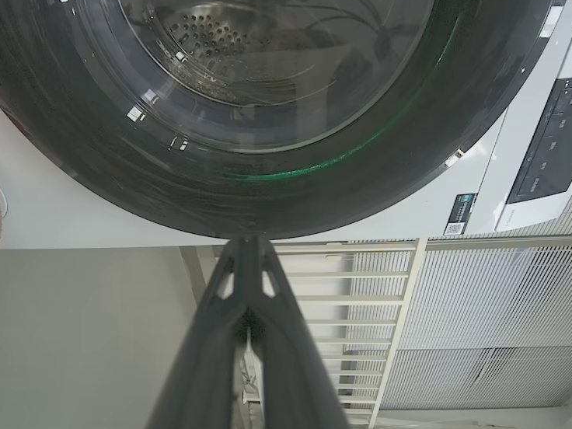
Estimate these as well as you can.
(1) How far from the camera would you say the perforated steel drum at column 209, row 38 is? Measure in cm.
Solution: Looks like 34.7 cm.
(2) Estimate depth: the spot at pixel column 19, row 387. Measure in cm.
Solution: Close to 63.5 cm.
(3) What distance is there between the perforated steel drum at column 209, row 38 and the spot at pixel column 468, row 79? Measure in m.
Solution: roughly 0.233 m
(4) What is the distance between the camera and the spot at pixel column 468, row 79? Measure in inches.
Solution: I'd estimate 12.5 in.
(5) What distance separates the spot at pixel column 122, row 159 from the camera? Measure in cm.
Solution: I'd say 35.9 cm.
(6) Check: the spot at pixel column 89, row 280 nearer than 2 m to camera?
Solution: yes
